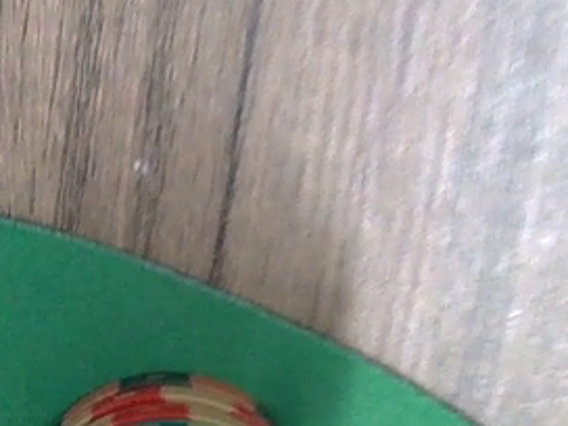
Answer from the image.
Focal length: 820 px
Operator: How far back from the lens is the surface at 86,67?
Robot: About 10.8 cm.
Operator: Find the depth of the surface at 214,15.
Robot: About 10.9 cm.
Operator: From this vantage point, how far off is the surface at 374,95?
Robot: About 11.4 cm.
Operator: Tell me how far into the scene the surface at 63,186 sits, measured from the camera.
Robot: About 11.2 cm.
Operator: Give me the range from the camera to the surface at 247,205.
Robot: About 11.6 cm.
Operator: What's the distance from my viewpoint to the surface at 40,318?
Robot: About 11.5 cm.
Operator: Depth estimate for the surface at 491,326, please.
Robot: About 12.6 cm.
